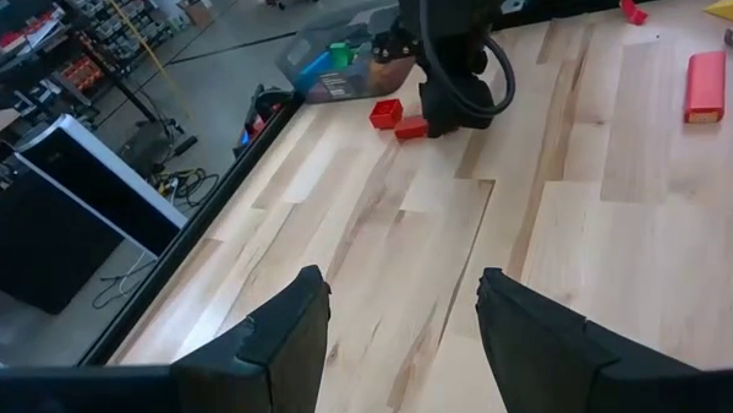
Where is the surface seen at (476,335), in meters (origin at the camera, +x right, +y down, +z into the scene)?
(0.080, 0.093, 0.284)

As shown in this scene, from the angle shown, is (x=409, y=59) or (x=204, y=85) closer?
(x=409, y=59)

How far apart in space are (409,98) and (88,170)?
0.981m

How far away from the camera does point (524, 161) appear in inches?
14.70

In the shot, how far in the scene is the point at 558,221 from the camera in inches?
12.45

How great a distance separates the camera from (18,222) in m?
2.089

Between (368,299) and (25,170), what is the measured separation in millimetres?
2724

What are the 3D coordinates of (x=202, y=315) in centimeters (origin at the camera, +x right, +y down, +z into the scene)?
(-17.6, 11.7, 42.1)

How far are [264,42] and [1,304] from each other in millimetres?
2929

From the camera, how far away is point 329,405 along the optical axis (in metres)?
0.296

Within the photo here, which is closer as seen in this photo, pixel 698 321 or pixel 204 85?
pixel 698 321

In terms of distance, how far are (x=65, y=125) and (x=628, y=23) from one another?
3.971 feet

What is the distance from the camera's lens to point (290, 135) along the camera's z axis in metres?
0.602

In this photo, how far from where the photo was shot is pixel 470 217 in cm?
35.6

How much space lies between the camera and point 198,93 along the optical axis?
3.666 metres

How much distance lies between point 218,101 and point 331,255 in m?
3.289

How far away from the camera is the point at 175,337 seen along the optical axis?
1.367 ft

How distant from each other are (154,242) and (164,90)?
3.205 m

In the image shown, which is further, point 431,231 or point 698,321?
point 431,231

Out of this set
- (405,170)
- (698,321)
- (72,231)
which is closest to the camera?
(698,321)

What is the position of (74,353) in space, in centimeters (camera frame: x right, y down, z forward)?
(-144.0, 72.3, 192.1)

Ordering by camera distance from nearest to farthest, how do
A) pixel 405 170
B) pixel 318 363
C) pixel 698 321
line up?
pixel 318 363 → pixel 698 321 → pixel 405 170

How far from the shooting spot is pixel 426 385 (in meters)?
0.275
